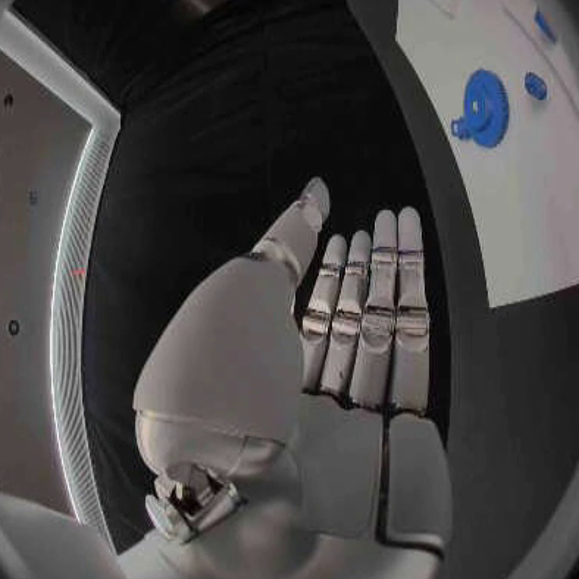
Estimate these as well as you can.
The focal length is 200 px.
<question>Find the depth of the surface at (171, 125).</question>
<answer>Approx. 910 mm.</answer>
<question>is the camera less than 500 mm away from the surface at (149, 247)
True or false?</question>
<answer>False.</answer>
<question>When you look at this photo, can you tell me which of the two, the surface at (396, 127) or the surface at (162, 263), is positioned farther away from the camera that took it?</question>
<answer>The surface at (162, 263).</answer>
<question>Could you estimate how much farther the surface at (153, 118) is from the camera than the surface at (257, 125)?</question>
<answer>Approx. 196 mm.</answer>
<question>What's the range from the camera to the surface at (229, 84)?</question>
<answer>Approx. 828 mm.</answer>
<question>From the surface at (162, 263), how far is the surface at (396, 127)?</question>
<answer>Approx. 1137 mm.</answer>
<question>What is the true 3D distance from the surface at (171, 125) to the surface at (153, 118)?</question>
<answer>Approx. 263 mm.</answer>
